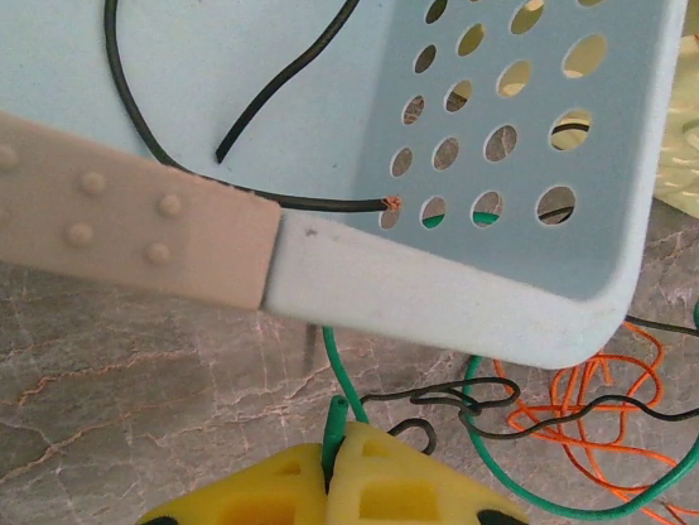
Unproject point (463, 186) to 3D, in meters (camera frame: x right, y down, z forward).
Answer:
(0.026, -0.017, 0.114)

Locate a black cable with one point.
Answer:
(144, 133)

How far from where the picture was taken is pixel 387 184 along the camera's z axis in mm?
136

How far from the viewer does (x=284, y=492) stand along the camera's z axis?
68mm

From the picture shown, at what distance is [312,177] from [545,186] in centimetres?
6.7

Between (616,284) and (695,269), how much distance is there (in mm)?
239

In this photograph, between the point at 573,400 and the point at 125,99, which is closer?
the point at 125,99

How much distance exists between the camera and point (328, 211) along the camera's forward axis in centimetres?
13.2

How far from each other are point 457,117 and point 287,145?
46 mm

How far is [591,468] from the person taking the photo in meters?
0.227

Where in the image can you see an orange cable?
[617, 447]

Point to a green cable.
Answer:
(586, 514)

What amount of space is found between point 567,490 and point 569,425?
28mm

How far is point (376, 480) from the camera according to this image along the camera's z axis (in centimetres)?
6.8

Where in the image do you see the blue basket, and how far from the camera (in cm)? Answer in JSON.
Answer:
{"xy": [492, 285], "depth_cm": 6.5}

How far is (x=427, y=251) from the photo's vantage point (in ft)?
0.385

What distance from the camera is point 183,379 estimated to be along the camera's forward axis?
0.126 m

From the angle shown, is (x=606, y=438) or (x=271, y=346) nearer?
(x=271, y=346)

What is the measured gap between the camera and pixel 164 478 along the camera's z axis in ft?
0.407

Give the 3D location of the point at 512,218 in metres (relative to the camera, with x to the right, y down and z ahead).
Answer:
(0.032, -0.009, 0.101)

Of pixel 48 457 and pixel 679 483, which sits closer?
pixel 48 457
